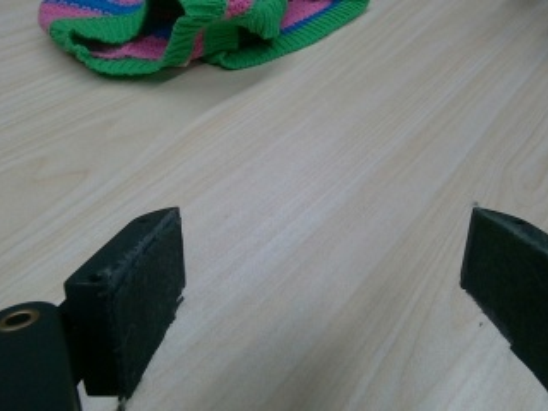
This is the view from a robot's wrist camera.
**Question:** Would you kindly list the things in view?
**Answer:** Knitted cloth item, wooden surface, black gripper fingers

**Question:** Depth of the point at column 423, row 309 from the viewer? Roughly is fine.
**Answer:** 0.15 metres

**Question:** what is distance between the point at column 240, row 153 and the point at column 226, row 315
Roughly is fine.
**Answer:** 0.09 metres

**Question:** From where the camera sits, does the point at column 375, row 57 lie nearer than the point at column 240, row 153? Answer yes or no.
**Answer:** no

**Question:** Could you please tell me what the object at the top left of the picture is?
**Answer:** A striped knitted cloth item

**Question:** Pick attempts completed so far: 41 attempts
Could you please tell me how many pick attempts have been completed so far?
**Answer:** 41 attempts

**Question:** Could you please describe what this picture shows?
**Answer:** A gripper's two black fingers are held open over a light wood-grain surface, with a crumpled green, pink and blue knitted item near the top.

